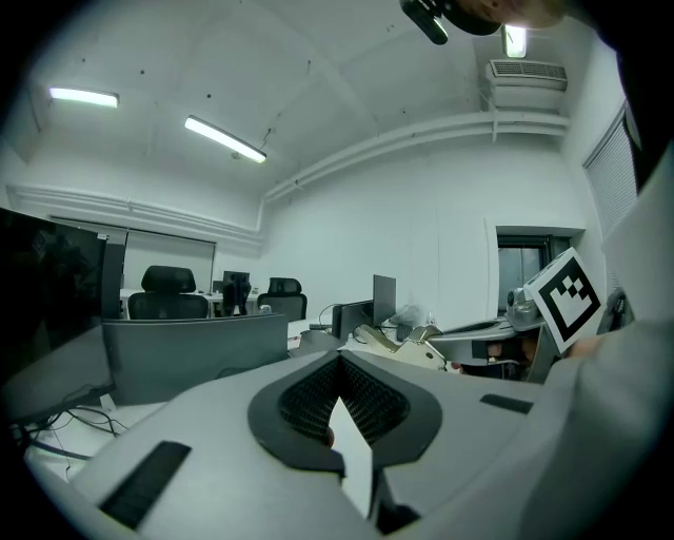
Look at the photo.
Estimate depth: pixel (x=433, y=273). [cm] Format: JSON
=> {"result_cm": 157.7}
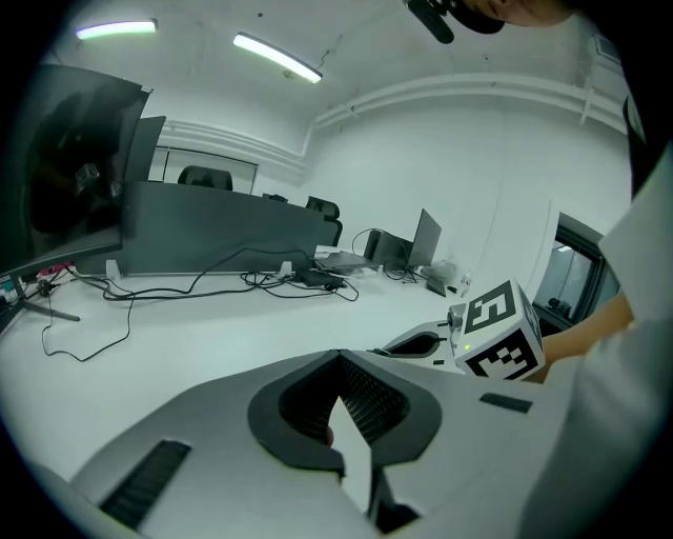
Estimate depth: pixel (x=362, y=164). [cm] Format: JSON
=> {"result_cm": 221.8}
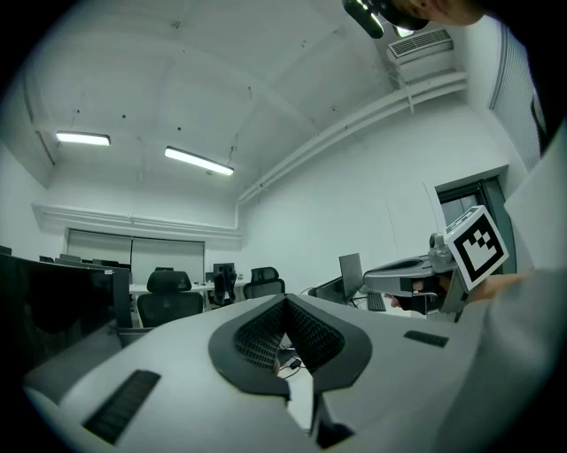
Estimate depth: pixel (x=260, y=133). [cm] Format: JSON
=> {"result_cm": 220.5}
